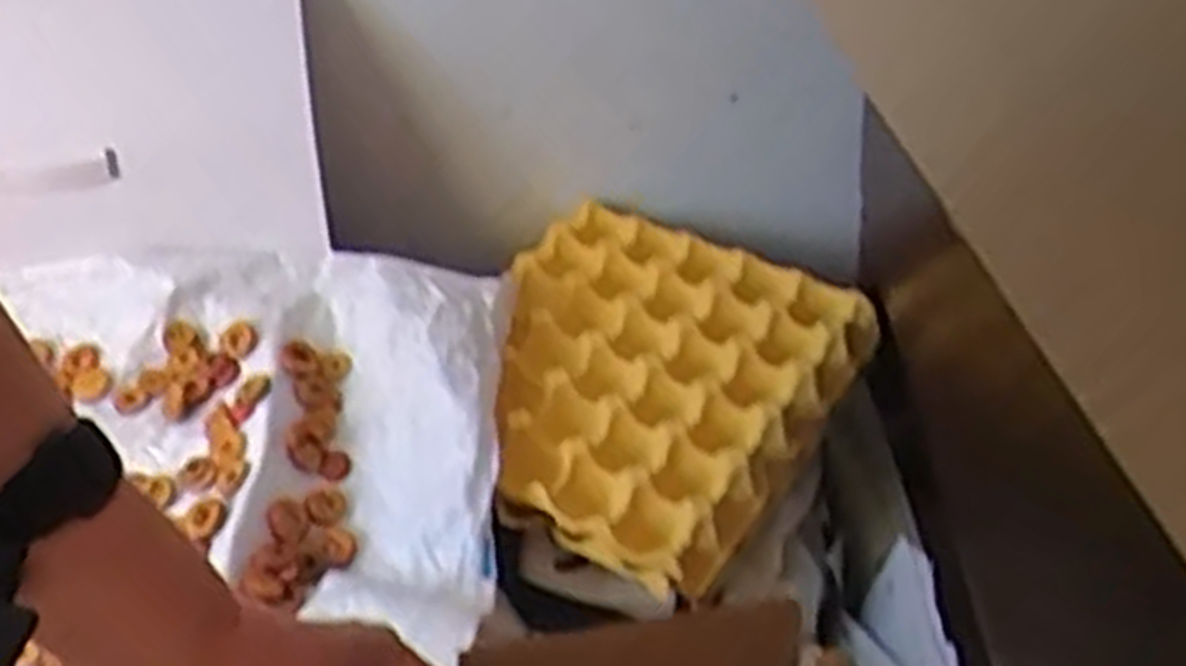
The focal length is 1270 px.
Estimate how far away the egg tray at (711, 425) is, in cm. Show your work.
Endpoints: (739, 248), (585, 559)
True size ~ 25.3 cm
Apparent size = sqrt((739 - 585)**2 + (559 - 248)**2) = 347 px
Depth = focal length * true size / apparent size = 1270 * 25.3 / 347 = 92.6 cm
